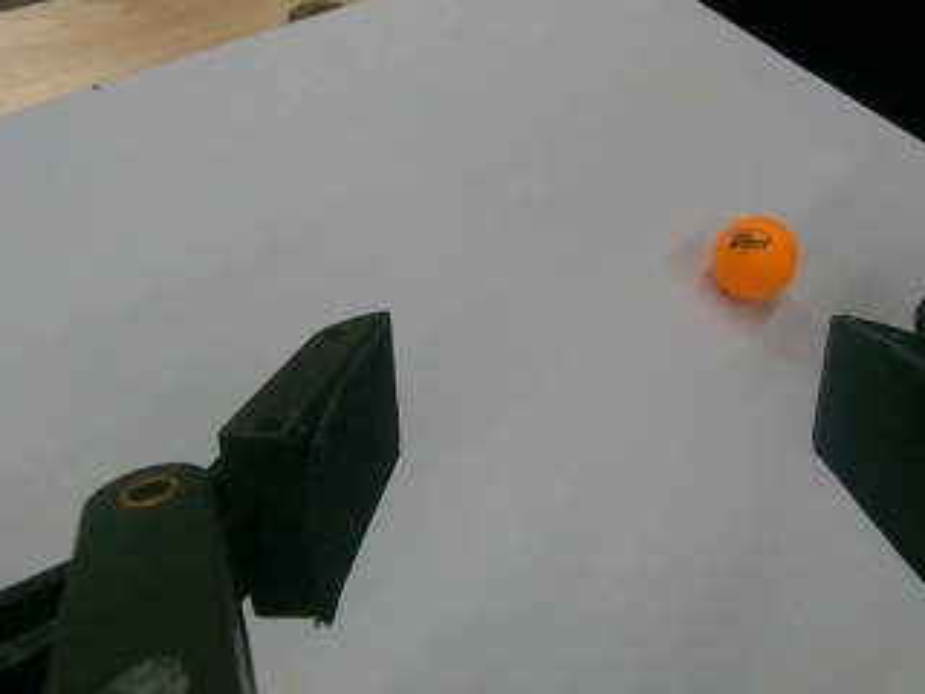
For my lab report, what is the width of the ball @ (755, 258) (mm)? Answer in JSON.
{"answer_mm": 40}

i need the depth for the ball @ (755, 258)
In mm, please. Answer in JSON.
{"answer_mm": 287}

